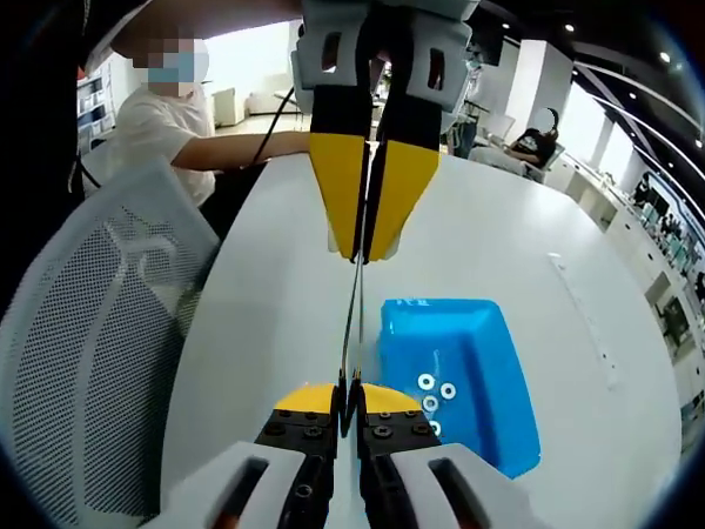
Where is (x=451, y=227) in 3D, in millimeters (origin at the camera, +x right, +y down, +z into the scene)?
(166, -63, 392)

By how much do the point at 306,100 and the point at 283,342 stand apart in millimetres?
202

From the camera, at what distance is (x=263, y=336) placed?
22.3 centimetres

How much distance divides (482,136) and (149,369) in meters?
3.718

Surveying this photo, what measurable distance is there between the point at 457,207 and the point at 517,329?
0.889ft

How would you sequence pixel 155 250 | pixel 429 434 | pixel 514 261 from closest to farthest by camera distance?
1. pixel 429 434
2. pixel 155 250
3. pixel 514 261

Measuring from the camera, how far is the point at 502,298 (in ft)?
0.958

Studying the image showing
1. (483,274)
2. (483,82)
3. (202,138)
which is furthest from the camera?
(483,82)

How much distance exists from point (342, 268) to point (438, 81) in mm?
238

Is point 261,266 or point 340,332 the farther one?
point 261,266

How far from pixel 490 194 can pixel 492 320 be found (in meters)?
0.438

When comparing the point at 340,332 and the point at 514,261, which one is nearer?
the point at 340,332

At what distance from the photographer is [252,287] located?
0.263m

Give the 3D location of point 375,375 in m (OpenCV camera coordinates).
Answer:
(0.021, 0.100, 0.208)

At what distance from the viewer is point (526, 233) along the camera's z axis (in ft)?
1.406

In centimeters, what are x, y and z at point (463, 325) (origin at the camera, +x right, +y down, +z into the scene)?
(11.4, 6.1, 23.1)

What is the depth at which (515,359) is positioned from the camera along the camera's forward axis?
171 millimetres

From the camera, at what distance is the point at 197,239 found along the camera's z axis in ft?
0.903

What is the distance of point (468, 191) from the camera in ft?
1.690

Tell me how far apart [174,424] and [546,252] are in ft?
2.068

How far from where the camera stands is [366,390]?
0.094m

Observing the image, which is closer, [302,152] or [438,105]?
[438,105]

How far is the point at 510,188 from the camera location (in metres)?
0.597
